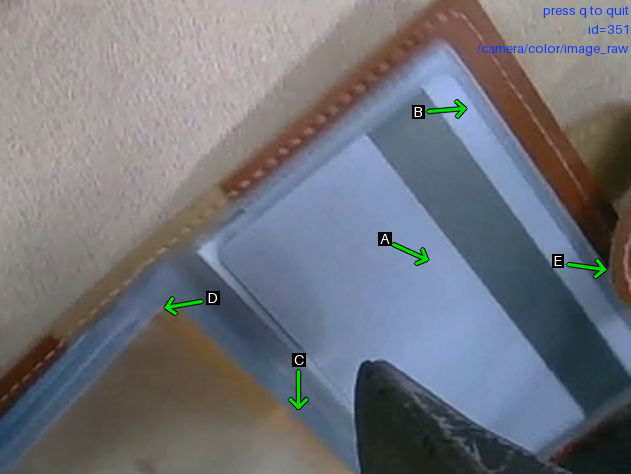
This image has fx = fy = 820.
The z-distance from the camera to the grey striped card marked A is 17 cm.
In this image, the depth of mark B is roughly 16 cm.
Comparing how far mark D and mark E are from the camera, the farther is mark E.
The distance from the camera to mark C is 17 cm.
